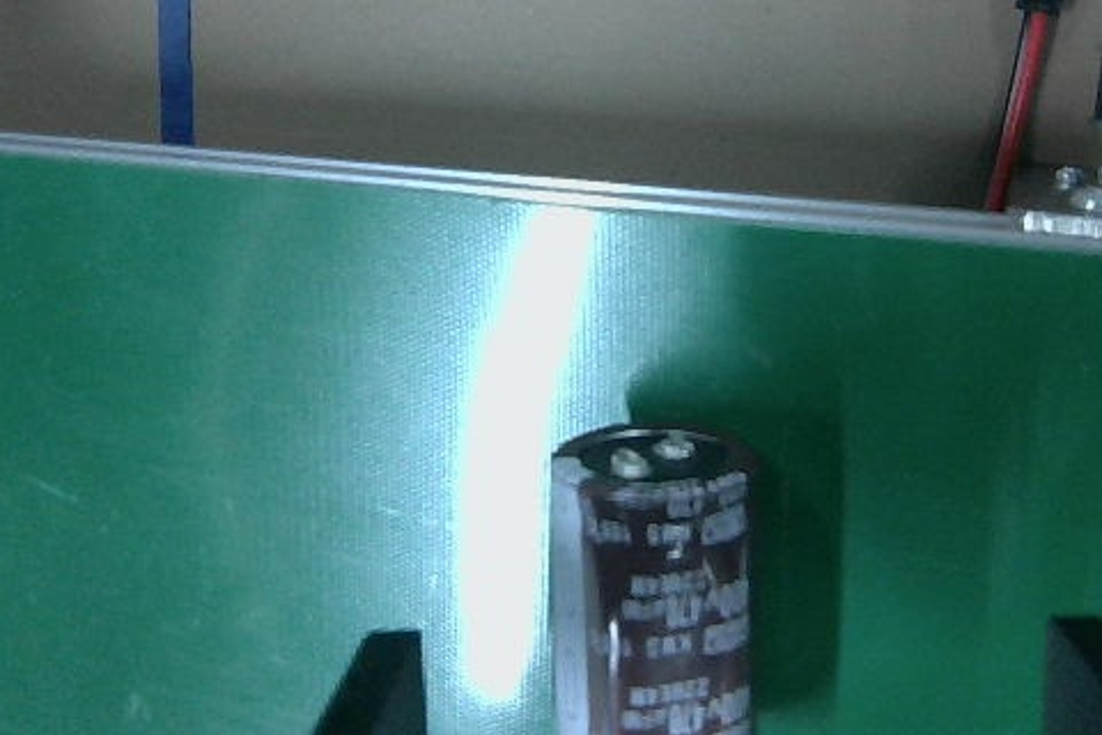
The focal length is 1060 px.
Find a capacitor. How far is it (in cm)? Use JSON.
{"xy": [650, 504], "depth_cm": 14.3}
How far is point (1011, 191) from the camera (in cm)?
20.7
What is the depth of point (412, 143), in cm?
24.9
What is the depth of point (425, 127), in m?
0.247
